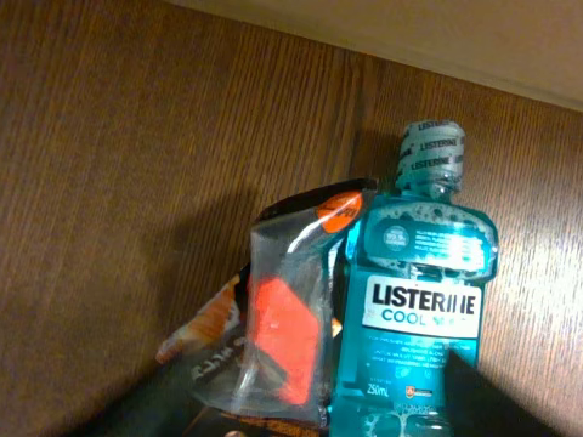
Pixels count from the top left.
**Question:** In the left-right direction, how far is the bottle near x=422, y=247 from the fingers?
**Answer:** Roughly 2.0 inches right.

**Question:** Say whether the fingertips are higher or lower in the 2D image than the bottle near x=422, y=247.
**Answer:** The fingertips are lower in the 2D image.

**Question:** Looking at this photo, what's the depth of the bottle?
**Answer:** Maybe 7.3 inches.

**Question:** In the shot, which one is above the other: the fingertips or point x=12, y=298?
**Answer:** Point x=12, y=298 appears above the fingertips in the shot.

